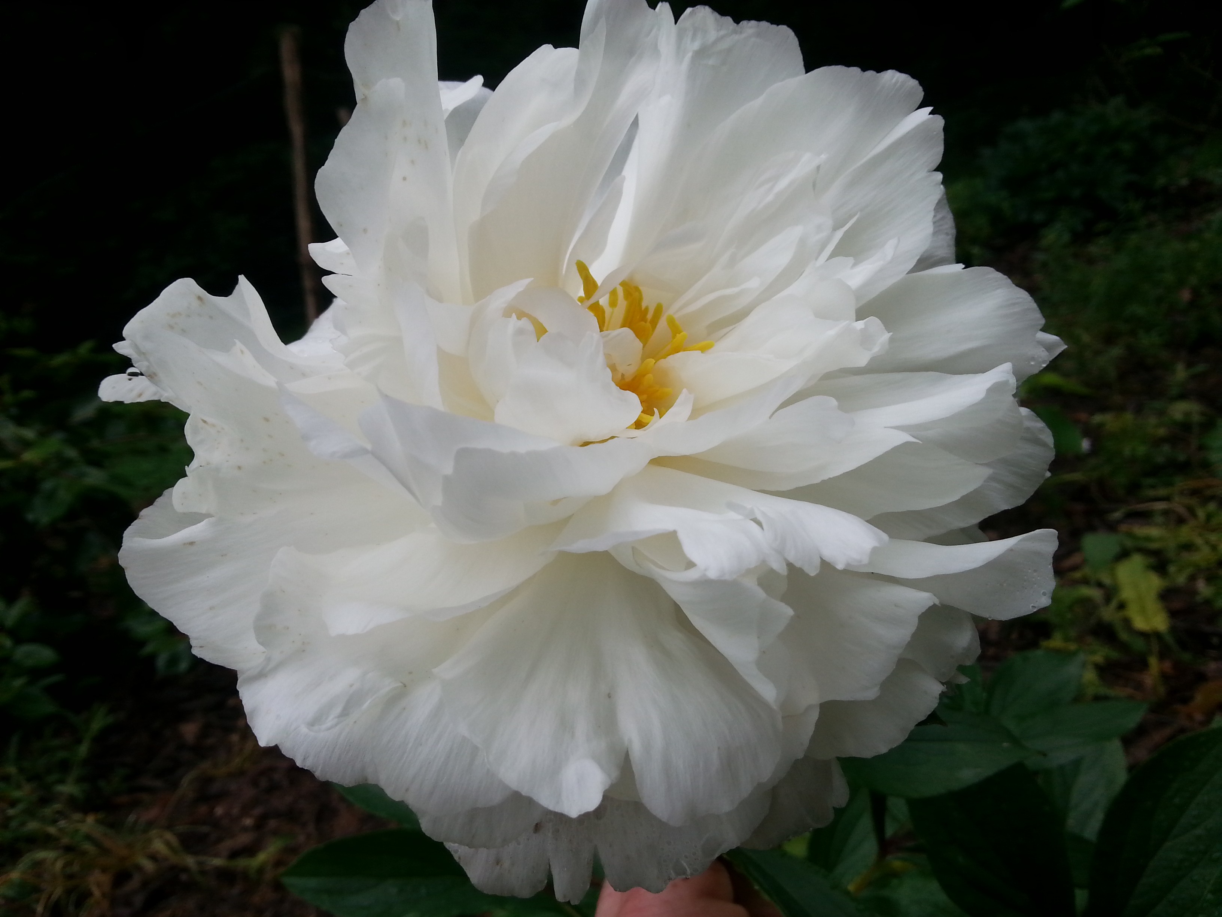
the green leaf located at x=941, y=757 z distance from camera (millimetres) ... 236
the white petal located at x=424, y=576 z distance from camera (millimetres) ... 192
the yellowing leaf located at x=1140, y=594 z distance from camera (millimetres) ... 538
